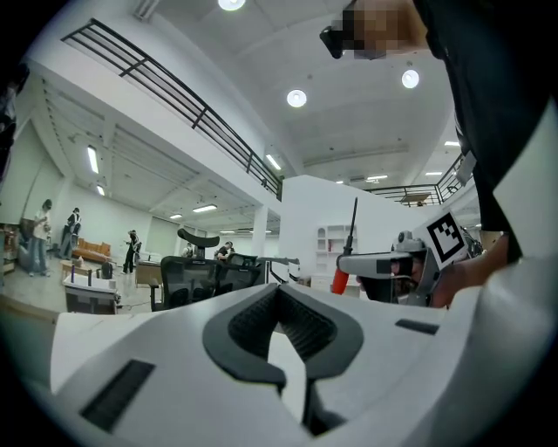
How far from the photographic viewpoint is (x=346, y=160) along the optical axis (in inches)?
231.36

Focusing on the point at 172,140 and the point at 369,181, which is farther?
the point at 369,181

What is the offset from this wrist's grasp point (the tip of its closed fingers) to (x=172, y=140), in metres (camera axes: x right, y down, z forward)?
(-1.506, -1.185, 1.304)

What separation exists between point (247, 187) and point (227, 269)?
2.049 meters

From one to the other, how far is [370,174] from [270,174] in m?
6.201

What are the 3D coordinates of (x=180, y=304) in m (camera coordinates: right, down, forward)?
(-0.796, 0.690, 0.826)

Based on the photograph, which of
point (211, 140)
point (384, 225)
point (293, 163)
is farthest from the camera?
point (293, 163)

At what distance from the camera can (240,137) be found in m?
2.834

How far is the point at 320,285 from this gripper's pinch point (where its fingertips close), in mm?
2906

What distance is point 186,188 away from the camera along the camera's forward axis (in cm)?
280.5

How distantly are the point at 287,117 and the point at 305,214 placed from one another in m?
3.776

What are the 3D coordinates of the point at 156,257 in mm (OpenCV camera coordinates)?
(-4896, 1500, 4137)

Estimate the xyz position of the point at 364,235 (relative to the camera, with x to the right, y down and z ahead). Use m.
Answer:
(2.110, 0.363, 2.823)

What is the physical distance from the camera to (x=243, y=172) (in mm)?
2766

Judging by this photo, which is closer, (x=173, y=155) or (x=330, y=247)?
(x=173, y=155)

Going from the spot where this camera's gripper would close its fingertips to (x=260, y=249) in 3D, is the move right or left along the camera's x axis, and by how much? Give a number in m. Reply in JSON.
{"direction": "left", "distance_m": 0.413}

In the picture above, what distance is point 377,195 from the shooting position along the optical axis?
2988 millimetres

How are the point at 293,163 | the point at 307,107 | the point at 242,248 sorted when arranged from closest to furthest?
the point at 307,107 < the point at 293,163 < the point at 242,248

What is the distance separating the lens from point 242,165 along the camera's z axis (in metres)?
3.097

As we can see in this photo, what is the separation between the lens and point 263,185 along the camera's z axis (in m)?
3.891

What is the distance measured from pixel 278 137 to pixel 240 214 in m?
3.188

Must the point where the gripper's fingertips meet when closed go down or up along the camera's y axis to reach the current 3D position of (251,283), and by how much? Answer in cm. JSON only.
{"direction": "down", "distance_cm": 70.8}

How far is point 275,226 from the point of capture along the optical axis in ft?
19.840

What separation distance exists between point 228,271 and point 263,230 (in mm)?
2050

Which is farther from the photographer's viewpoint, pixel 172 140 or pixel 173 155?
pixel 173 155

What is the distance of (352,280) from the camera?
92.79 inches

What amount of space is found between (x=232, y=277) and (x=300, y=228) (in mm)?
2689
